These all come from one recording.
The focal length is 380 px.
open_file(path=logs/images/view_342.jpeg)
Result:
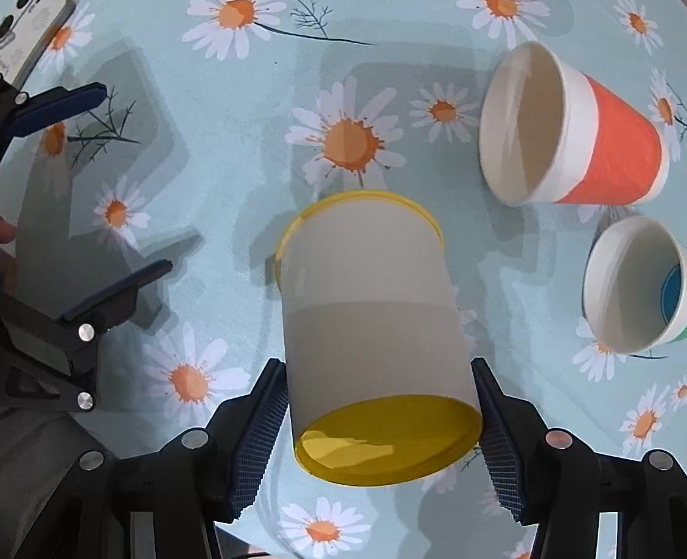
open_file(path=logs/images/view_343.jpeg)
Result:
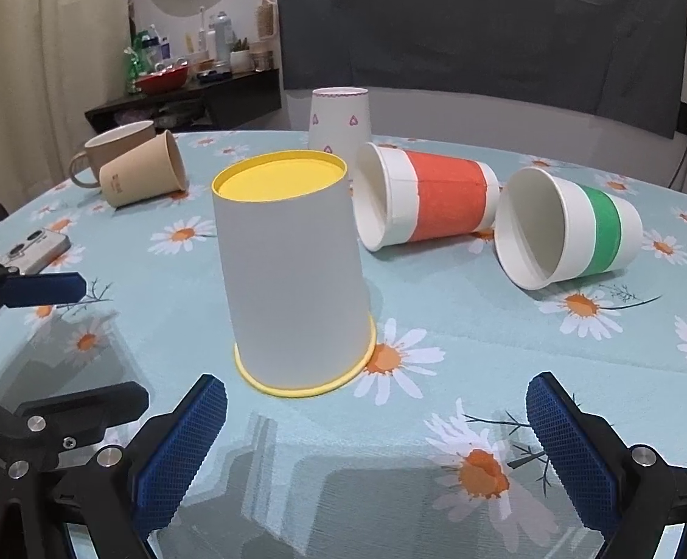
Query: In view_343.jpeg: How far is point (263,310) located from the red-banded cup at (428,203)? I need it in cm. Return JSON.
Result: {"value_cm": 13}
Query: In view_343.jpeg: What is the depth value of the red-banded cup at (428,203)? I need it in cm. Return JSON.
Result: {"value_cm": 22}
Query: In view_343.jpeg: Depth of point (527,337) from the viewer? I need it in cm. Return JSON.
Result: {"value_cm": 18}
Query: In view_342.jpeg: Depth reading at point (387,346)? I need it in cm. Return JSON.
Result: {"value_cm": 9}
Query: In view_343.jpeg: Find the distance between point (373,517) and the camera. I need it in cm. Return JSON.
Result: {"value_cm": 12}
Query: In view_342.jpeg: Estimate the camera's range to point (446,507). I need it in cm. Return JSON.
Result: {"value_cm": 21}
